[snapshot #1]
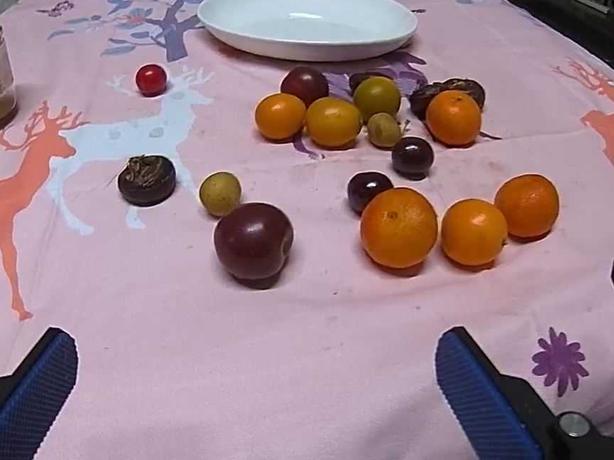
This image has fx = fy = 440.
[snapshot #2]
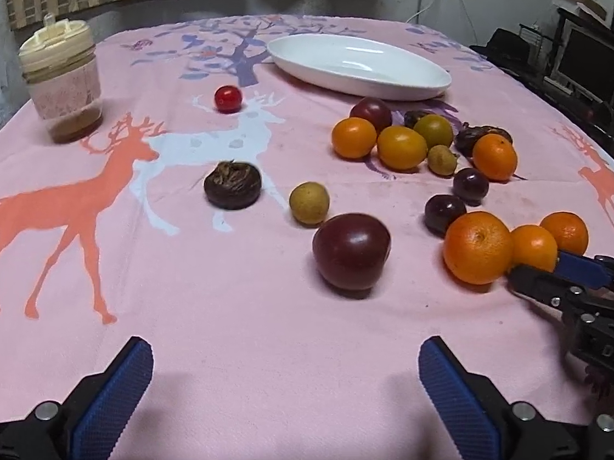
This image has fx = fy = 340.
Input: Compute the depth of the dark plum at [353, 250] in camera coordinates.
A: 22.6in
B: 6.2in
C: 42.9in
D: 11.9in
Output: B
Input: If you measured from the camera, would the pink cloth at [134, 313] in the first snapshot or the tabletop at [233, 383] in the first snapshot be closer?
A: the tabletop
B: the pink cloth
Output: A
